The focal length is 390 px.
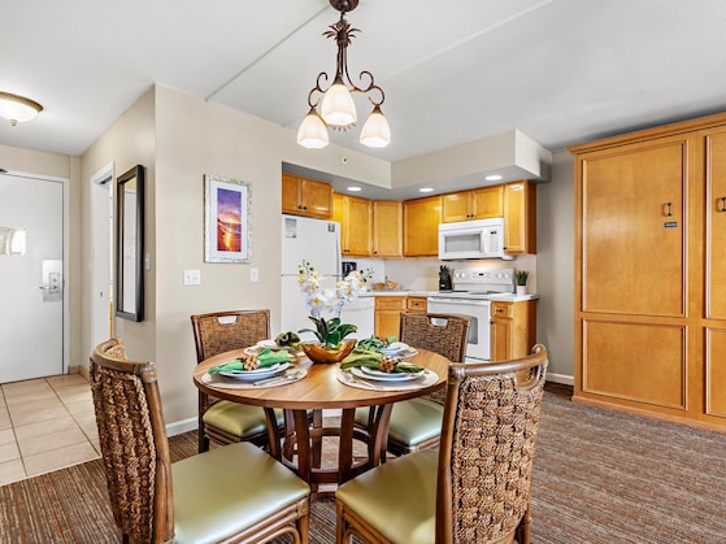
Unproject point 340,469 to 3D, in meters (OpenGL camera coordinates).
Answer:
(-0.09, -0.86, -1.71)

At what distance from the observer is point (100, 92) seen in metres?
2.87

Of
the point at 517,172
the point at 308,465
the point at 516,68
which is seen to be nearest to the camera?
the point at 308,465

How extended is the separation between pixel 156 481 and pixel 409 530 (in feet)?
2.23

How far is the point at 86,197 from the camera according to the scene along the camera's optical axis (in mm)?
4259

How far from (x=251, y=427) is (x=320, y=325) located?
21.8 inches

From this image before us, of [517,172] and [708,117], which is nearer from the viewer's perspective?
[708,117]

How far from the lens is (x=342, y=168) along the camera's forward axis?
392 cm

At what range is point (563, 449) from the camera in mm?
2471

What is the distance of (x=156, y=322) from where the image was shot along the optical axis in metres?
2.68

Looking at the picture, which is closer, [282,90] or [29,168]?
[282,90]

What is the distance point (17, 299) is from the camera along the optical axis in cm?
414

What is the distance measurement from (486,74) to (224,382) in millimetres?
2373

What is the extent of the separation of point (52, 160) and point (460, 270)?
4689 mm

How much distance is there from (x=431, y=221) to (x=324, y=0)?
3.20 m

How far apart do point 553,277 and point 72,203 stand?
531 centimetres

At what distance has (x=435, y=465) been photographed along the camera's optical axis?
133 cm

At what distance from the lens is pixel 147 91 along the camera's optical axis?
2.83 metres

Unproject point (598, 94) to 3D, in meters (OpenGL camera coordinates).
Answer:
(1.69, 1.28, -2.74)

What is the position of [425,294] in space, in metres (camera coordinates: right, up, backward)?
(0.73, -0.26, -4.48)

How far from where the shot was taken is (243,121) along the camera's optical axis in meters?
3.16

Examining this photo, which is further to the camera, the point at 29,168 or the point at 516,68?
the point at 29,168

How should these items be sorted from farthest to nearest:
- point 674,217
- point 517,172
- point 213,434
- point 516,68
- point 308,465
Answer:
point 517,172
point 674,217
point 516,68
point 213,434
point 308,465
